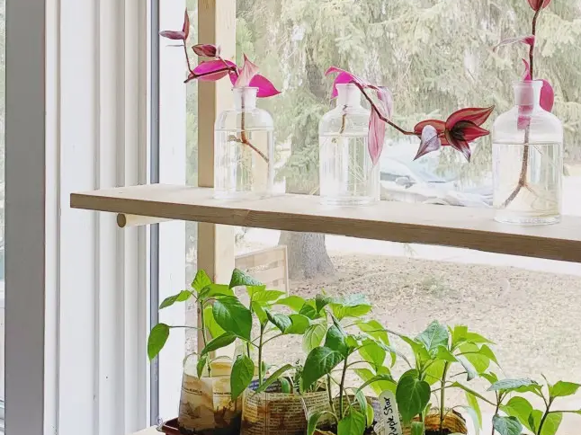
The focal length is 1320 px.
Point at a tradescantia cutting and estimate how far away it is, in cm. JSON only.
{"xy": [424, 128], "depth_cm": 123.1}
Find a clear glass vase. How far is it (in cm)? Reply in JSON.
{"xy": [528, 160], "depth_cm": 122.7}
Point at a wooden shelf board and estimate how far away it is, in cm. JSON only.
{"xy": [453, 226], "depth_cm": 117.3}
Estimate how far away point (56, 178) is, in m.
1.63
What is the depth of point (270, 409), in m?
1.32
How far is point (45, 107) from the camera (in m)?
1.62
